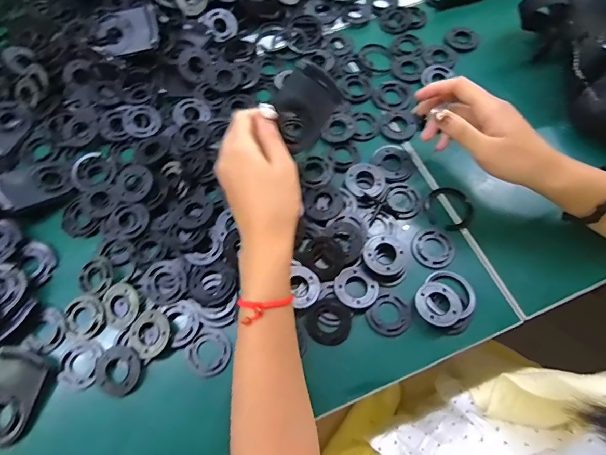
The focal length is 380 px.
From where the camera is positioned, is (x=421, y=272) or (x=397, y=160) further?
(x=397, y=160)

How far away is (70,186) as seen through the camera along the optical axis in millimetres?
431

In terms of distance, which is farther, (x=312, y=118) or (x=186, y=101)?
(x=186, y=101)

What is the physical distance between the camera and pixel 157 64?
1.622ft

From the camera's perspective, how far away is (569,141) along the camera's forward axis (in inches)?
18.79

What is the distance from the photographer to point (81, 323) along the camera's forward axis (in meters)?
0.38

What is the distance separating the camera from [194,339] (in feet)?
1.23

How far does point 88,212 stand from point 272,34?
0.35 metres

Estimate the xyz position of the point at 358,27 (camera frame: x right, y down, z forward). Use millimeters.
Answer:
(80, -293, 555)

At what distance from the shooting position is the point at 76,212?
0.42 metres

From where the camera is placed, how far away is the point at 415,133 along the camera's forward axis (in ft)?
1.54

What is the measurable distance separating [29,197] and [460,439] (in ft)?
1.75

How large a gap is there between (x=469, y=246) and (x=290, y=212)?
218 mm

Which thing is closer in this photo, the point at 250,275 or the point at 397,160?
the point at 250,275

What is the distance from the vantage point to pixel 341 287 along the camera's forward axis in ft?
1.28

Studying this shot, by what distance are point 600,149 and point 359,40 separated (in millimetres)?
332

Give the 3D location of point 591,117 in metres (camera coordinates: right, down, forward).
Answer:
(0.334, -0.128, 0.452)

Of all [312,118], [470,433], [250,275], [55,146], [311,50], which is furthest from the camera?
[311,50]

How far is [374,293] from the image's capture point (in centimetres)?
38.6

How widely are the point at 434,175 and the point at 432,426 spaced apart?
0.29 m

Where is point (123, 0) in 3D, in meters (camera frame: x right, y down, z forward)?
(-0.247, -0.313, 0.508)

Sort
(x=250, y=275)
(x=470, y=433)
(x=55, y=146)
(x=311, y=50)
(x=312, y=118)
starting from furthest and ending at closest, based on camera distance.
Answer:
(x=311, y=50)
(x=55, y=146)
(x=470, y=433)
(x=312, y=118)
(x=250, y=275)

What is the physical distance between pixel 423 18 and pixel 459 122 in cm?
29.4
